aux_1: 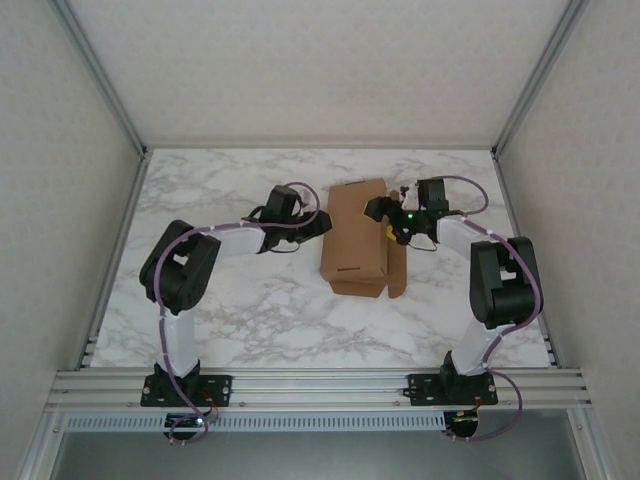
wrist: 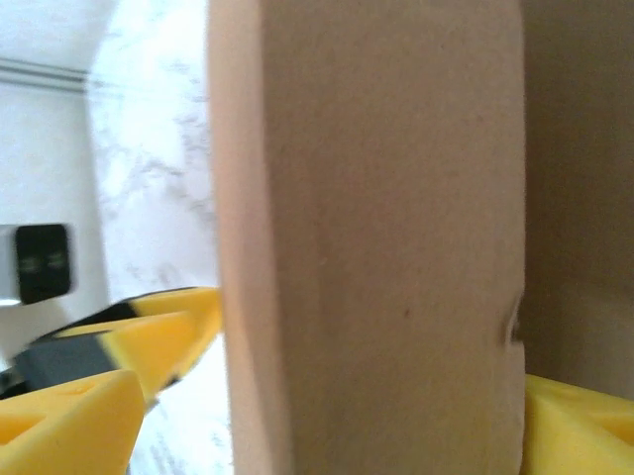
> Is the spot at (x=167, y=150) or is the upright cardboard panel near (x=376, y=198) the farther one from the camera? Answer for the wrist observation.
The spot at (x=167, y=150).
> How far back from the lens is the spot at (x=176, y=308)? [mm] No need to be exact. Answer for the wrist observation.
236 millimetres.
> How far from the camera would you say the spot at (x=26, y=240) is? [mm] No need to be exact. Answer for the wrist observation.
201 millimetres.
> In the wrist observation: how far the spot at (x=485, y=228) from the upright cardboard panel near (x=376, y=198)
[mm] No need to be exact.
20 millimetres.
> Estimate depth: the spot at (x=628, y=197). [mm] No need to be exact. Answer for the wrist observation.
111 millimetres.
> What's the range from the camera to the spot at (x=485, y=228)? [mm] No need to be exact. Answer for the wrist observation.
67 millimetres.
